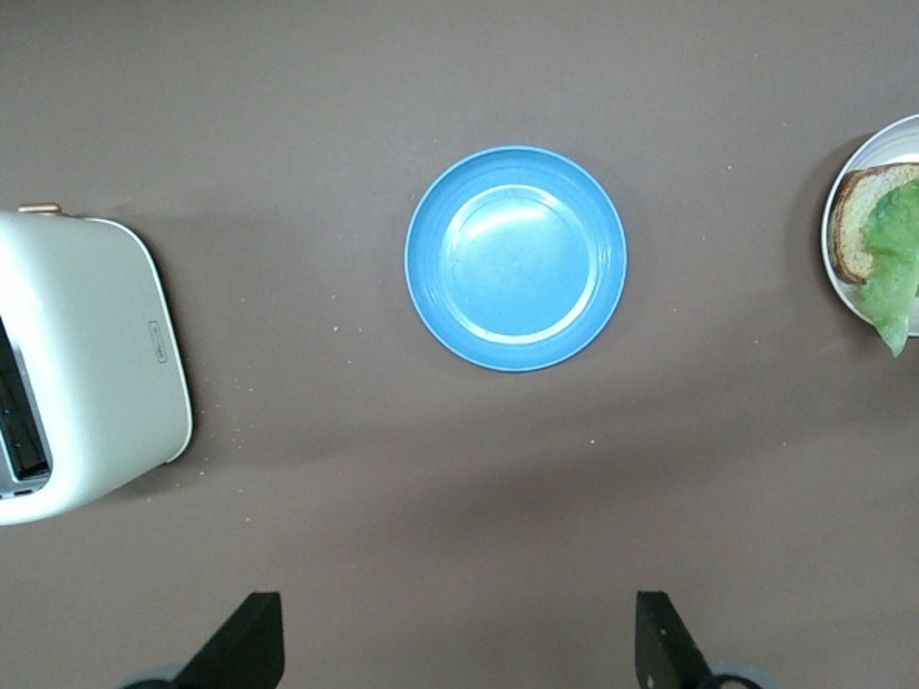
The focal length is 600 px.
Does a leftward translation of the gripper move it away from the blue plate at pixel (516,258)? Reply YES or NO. YES
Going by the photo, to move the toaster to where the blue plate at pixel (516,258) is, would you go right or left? right
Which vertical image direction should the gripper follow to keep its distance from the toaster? down
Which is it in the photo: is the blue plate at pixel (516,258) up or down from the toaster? up
